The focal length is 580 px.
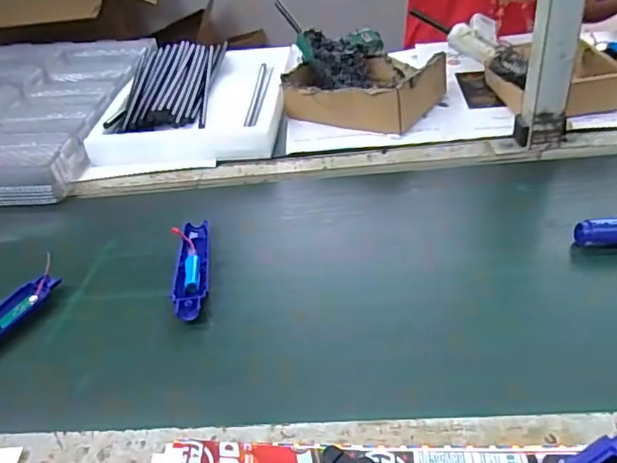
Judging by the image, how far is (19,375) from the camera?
582 millimetres

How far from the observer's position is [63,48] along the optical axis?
123.5cm

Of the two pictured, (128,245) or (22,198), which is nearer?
(128,245)

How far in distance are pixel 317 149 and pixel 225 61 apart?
352 millimetres

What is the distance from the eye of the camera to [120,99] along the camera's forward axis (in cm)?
94.8

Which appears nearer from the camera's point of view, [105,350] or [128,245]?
[105,350]

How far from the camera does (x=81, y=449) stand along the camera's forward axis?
0.474 metres

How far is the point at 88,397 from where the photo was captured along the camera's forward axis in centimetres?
60.4

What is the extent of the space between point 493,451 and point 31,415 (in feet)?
1.467

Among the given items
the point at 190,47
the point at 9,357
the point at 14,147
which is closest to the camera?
the point at 9,357

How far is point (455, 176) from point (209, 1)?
1868 millimetres

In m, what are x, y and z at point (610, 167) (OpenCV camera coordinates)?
(0.403, -0.086, 0.810)

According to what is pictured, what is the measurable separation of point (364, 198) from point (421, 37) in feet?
2.034

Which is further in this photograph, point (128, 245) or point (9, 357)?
point (128, 245)

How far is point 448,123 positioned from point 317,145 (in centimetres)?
19.8

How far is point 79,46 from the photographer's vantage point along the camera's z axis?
1.247 m

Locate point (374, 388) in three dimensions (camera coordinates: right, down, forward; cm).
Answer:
(6.4, 15.5, 57.6)

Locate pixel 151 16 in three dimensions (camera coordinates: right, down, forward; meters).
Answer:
(-0.669, -0.916, 2.396)

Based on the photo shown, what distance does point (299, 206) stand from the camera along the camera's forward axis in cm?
80.0

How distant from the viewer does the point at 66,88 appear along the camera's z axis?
1107mm

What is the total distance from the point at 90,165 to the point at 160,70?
0.251 m

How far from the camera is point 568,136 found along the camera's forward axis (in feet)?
2.714

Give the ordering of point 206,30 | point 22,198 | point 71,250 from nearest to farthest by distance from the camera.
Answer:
point 71,250, point 22,198, point 206,30
